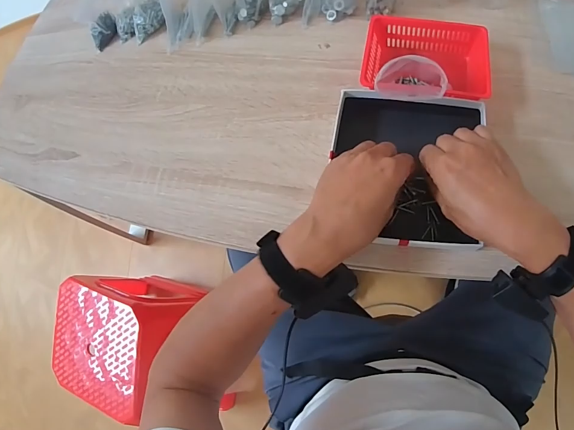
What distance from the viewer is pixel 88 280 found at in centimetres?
85.3

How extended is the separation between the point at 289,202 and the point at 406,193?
13.9cm

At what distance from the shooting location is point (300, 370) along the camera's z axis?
53.1 centimetres

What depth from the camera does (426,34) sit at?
0.421m

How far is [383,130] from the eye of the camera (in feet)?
1.407

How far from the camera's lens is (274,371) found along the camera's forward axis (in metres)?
0.565

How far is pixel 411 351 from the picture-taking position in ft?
1.565

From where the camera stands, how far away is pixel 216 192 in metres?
0.473

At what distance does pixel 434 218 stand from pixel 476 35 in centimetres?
24.4

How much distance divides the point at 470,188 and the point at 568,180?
0.627 feet

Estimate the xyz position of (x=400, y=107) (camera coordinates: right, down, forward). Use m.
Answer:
(0.134, -0.127, 0.414)

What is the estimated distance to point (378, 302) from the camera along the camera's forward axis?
3.475 ft

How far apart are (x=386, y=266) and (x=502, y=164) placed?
0.167m

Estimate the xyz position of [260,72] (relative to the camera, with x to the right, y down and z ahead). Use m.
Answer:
(-0.043, -0.199, 0.503)

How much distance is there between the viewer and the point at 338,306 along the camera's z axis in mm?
544

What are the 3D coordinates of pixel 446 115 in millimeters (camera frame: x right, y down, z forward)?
(189, -118, 403)
